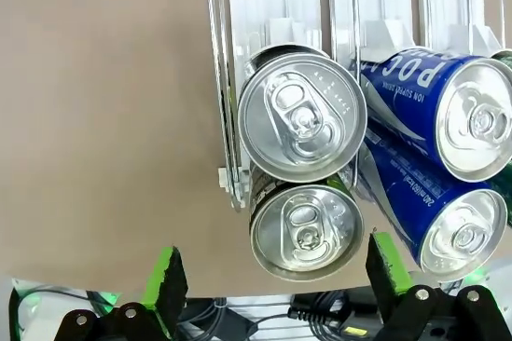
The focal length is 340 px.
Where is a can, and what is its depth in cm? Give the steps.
Pixel: (301, 102)
Endpoints: (239, 102), (366, 127)
Size in pixels = sqrt((366 - 239)**2 + (127 - 102)**2) = 129 px
Physical size ~ 5.2 cm
Depth = focal length * physical size / size in pixels = 340 * 5.2 / 129 = 13.7 cm
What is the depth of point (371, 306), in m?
0.492
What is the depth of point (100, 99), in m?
0.255
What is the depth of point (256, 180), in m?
0.179
